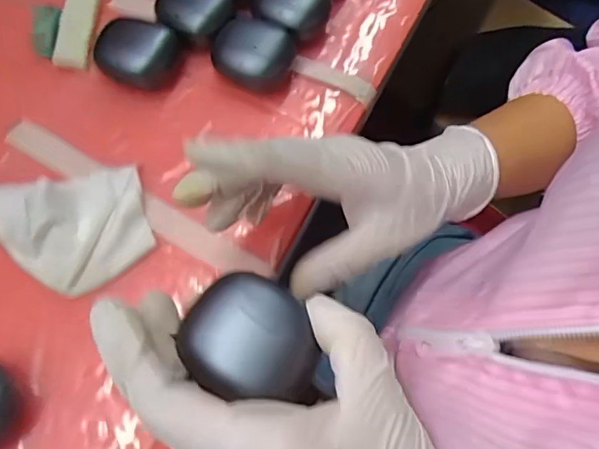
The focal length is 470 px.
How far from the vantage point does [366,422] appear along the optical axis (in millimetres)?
161

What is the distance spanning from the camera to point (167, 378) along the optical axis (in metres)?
0.16

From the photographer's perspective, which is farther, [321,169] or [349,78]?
[349,78]

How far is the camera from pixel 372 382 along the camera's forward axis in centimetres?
16.8

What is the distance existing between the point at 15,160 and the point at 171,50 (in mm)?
131

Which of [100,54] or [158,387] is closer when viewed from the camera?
[158,387]

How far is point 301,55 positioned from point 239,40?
0.169ft

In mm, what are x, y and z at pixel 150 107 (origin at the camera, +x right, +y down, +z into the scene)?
(-106, -83, 336)

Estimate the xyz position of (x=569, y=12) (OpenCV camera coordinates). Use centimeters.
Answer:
(76.5, -60.1, 133.7)

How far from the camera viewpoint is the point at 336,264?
0.24 metres

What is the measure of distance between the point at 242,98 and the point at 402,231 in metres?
0.17

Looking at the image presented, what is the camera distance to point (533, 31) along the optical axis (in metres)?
0.60

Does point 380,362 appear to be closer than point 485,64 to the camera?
Yes

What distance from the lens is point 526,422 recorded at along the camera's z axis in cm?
16.9

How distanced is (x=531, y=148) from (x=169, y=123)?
24.4 cm

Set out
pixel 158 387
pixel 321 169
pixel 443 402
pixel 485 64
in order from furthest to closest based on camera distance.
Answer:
pixel 485 64, pixel 321 169, pixel 443 402, pixel 158 387

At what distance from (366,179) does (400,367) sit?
89 millimetres

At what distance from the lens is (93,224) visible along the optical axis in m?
0.30

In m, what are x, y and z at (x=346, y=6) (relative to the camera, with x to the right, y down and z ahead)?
(0.038, -0.175, 0.379)

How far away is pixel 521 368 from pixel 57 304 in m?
0.25

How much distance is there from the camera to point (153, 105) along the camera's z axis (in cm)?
33.8

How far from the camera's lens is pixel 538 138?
299mm

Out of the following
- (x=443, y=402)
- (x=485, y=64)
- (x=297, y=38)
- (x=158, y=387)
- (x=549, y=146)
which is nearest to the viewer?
(x=158, y=387)
